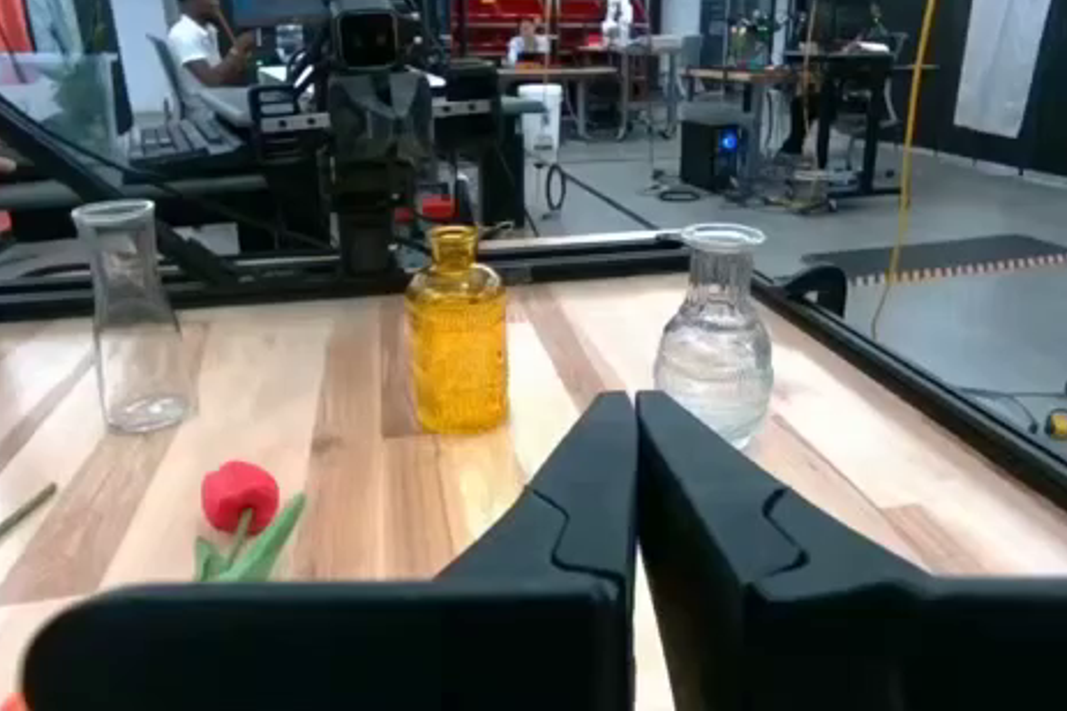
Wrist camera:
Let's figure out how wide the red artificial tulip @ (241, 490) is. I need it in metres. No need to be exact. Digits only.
0.04
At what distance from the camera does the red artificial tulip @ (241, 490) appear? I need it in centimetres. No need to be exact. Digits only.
38
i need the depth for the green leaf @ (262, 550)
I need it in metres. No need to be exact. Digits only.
0.34
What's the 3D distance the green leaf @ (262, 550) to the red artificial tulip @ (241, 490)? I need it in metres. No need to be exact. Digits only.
0.05
